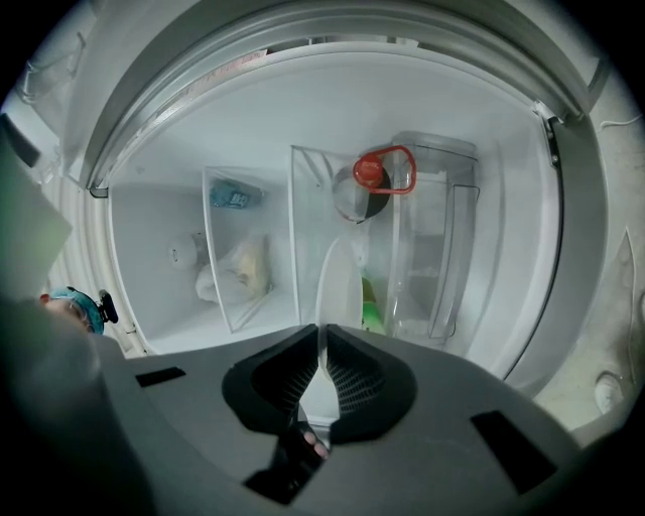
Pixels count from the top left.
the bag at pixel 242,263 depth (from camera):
0.479 meters.
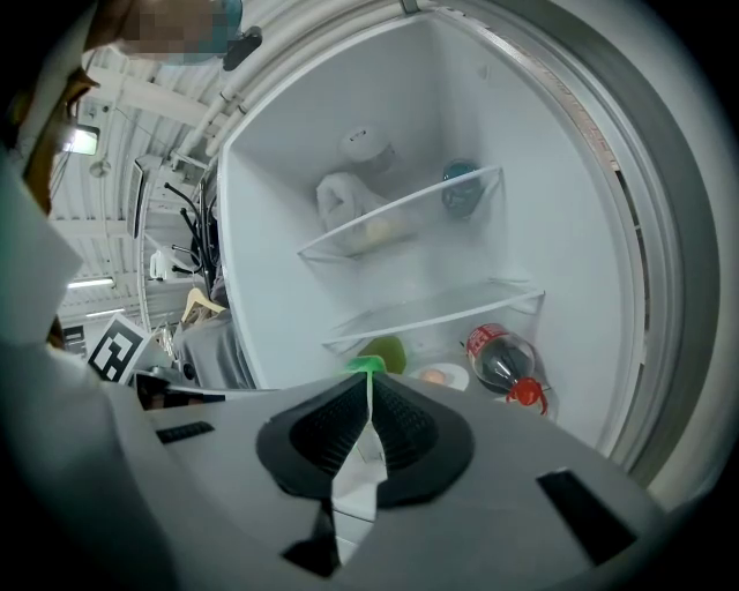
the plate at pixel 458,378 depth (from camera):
0.342 meters.
